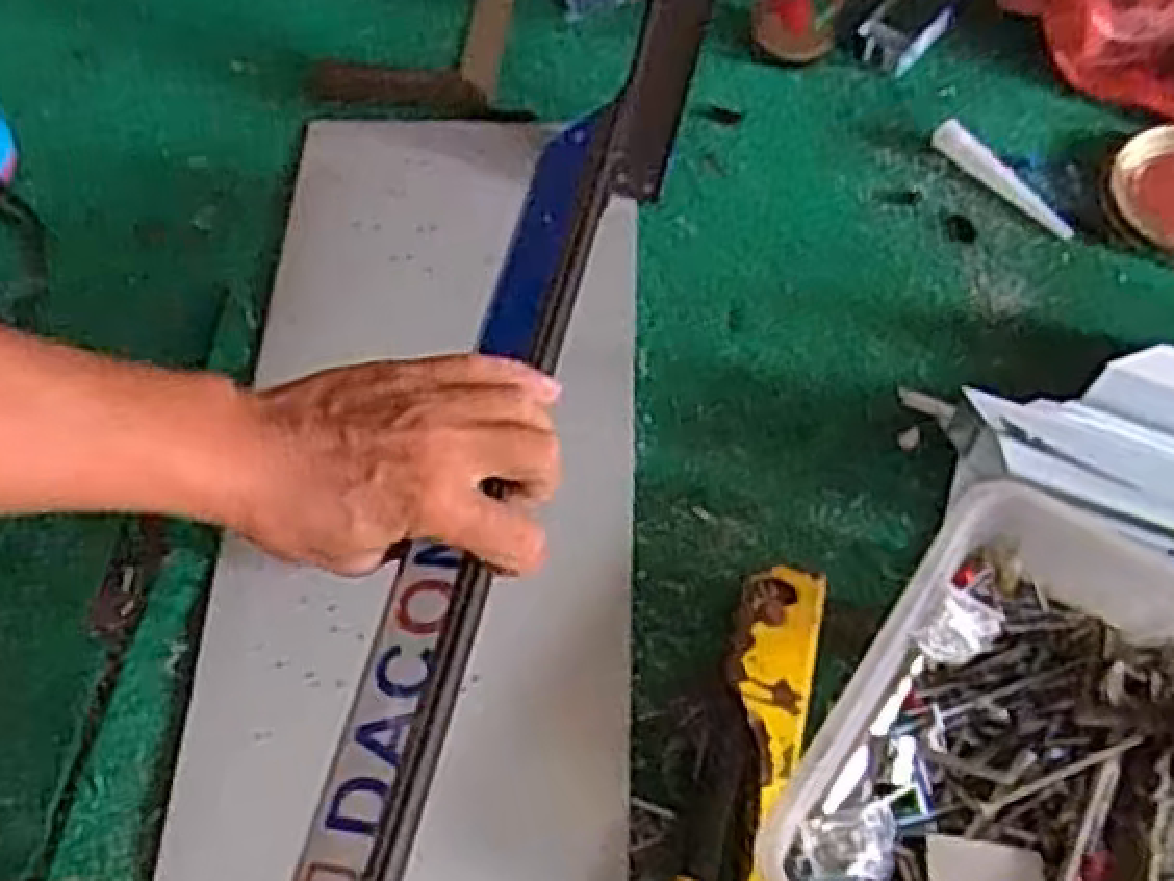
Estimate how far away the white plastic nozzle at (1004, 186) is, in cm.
73.8
